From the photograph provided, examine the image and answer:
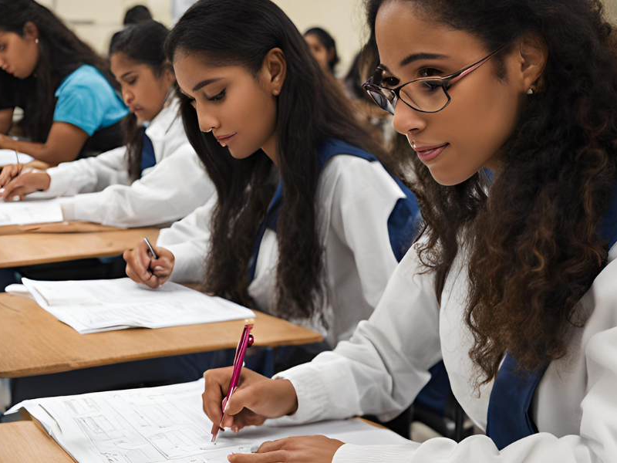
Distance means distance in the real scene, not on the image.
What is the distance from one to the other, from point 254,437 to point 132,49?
77.2 inches

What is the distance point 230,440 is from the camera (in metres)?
1.12

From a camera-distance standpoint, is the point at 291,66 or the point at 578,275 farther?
the point at 291,66

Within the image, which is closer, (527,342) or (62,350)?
(527,342)

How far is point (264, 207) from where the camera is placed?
6.19 feet

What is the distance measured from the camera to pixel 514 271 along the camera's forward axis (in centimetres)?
89

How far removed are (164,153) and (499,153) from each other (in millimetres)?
1981

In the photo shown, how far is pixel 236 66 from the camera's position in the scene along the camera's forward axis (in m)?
1.69

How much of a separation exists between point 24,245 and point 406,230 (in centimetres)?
104

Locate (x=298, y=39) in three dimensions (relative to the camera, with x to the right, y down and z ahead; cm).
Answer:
(-2, -41, 179)

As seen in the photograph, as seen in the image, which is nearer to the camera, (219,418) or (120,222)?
(219,418)

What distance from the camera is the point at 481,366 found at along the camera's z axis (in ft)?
3.31

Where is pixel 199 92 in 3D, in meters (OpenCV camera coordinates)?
(-0.22, -0.28, 1.70)

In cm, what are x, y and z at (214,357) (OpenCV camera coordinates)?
(-17, 22, 148)

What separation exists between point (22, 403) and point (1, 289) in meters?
1.05

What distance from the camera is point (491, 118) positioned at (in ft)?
3.07

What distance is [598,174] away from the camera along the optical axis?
2.90ft

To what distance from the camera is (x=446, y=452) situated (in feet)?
3.07

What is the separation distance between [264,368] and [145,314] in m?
0.27

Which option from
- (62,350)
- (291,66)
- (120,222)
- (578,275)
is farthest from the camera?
(120,222)

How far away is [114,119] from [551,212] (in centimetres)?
304

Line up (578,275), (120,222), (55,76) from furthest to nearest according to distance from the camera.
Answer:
(55,76)
(120,222)
(578,275)

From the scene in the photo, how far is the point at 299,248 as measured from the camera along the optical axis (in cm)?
174
